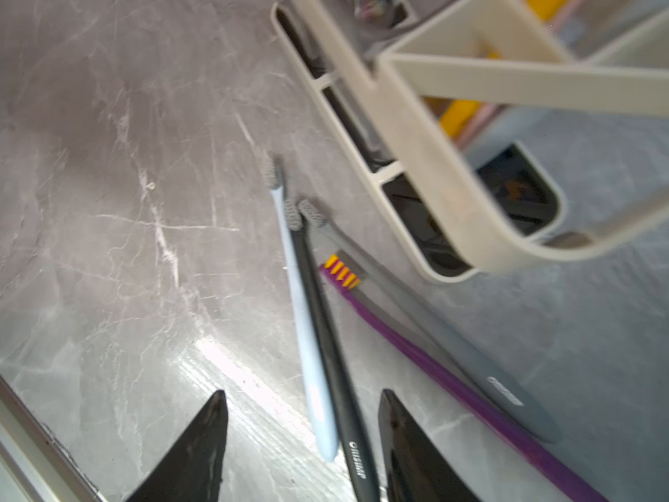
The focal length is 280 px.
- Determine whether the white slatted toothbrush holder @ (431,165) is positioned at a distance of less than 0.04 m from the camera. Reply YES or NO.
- NO
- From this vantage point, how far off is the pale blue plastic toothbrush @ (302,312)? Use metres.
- 0.189 m
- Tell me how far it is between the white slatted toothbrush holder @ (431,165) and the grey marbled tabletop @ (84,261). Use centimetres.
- 27.7 cm
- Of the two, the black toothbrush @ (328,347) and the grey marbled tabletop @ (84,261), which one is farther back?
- The grey marbled tabletop
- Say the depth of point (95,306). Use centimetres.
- 21.0 cm
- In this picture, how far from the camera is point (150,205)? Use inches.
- 8.5 in
